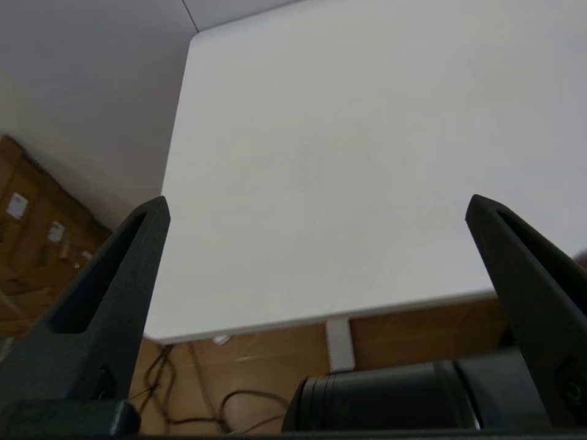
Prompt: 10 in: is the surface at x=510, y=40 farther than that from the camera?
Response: yes

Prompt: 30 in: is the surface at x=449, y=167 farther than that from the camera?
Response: no

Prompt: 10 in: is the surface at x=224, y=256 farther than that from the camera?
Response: yes

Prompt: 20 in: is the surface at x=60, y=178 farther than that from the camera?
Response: yes

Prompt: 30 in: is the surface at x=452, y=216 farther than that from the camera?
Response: no

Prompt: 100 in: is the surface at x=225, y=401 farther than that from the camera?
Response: no

